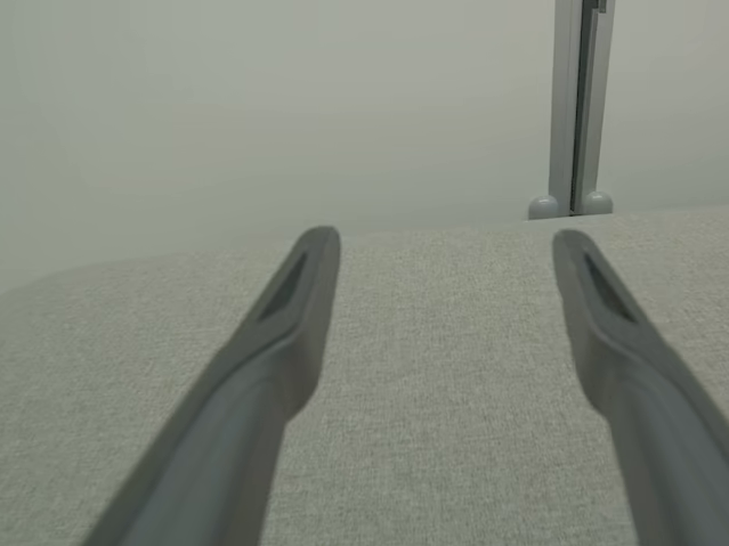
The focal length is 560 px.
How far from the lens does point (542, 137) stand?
2.185 feet

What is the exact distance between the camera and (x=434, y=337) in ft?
1.046

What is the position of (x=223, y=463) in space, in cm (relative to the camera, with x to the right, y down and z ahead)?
(-1.5, 2.1, 6.9)

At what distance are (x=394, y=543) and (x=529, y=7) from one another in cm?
56.1

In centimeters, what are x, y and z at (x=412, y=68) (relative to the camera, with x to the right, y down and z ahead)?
(5.4, -24.1, 63.5)

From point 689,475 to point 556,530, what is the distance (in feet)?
0.582

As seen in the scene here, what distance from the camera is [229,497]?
6.8cm

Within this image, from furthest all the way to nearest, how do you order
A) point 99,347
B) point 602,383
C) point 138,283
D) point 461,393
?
point 138,283
point 99,347
point 461,393
point 602,383

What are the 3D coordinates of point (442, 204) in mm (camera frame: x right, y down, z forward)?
(103, -92, 737)

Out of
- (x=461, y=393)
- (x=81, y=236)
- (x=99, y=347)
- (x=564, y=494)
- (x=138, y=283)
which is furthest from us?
(x=81, y=236)

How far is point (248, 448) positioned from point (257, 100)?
0.661m

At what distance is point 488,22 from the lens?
59.4 cm

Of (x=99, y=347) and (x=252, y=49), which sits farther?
(x=252, y=49)

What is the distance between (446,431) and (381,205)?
511mm

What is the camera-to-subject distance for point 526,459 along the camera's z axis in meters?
0.241

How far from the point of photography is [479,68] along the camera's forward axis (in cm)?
62.5

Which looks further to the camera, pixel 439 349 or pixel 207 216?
pixel 207 216

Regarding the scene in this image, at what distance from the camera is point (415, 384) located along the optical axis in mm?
290

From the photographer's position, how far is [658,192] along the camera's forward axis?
0.692m

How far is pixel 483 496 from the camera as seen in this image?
232 millimetres

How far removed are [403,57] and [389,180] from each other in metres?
0.162

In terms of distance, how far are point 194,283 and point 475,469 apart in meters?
0.263

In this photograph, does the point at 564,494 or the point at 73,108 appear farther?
the point at 73,108
